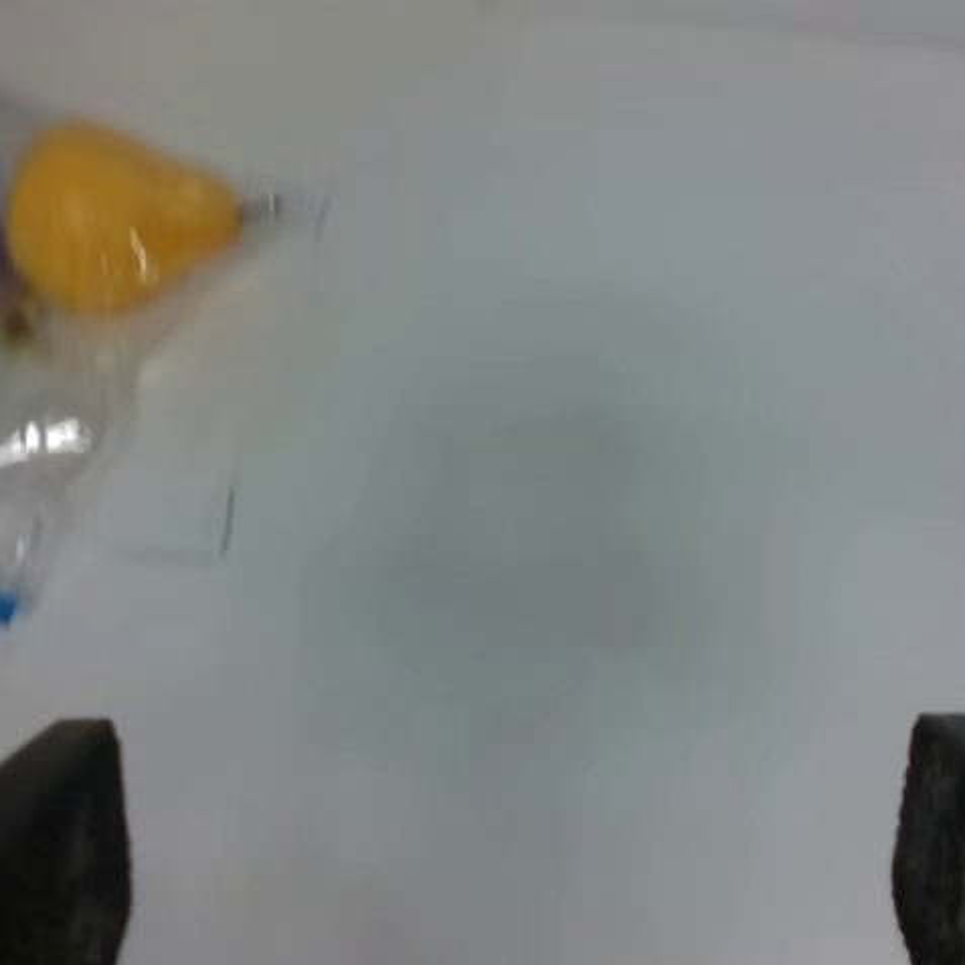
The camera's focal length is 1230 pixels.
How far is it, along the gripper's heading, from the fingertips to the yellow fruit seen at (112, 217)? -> Around 0.40 m
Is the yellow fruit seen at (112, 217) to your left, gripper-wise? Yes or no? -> Yes
